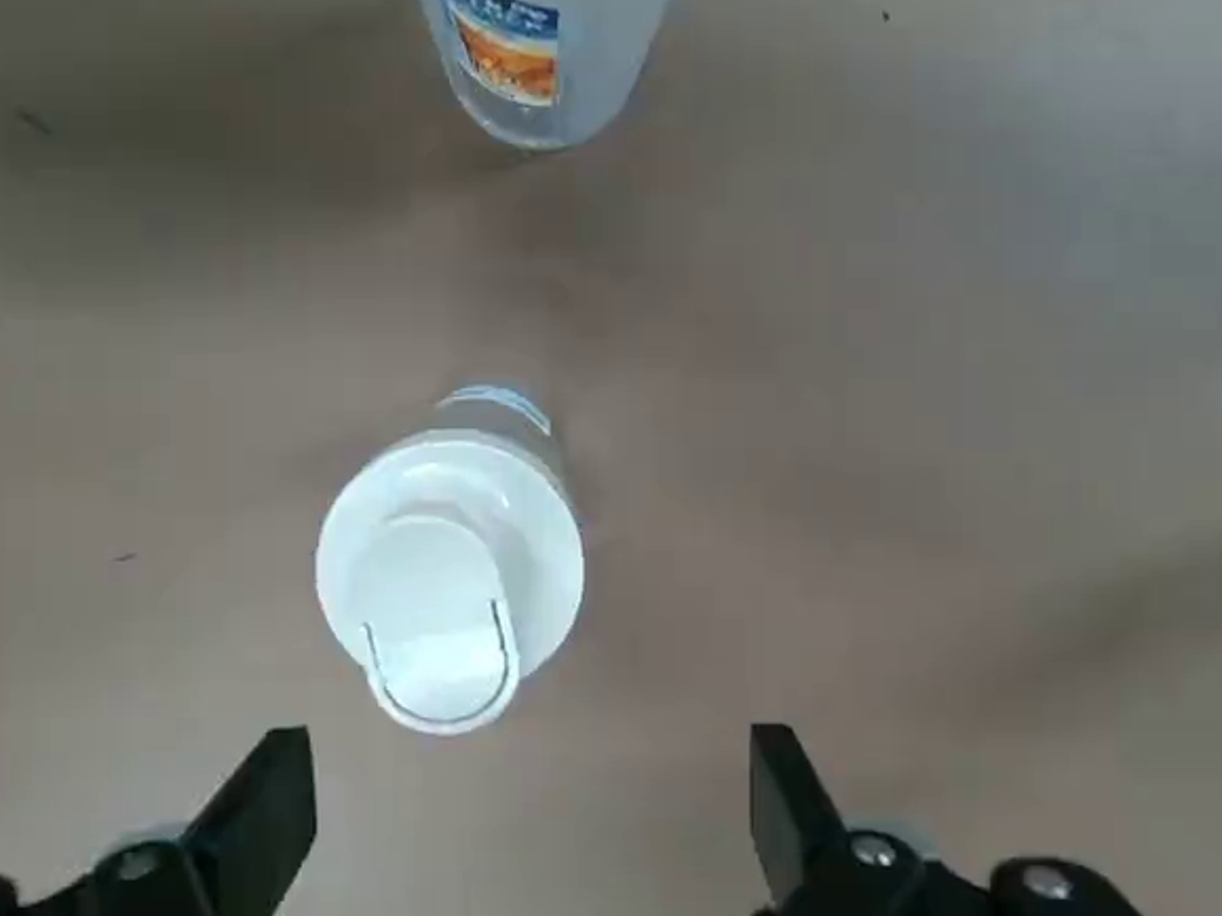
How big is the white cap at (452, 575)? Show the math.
True size ~ 5.9 cm
Edge pixels: (355, 478), (542, 664)
Size in pixels = sqrt((542 - 355)**2 + (664 - 478)**2) = 264 px
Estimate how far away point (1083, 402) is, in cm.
42.0
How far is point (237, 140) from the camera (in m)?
0.38
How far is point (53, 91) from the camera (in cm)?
37.0
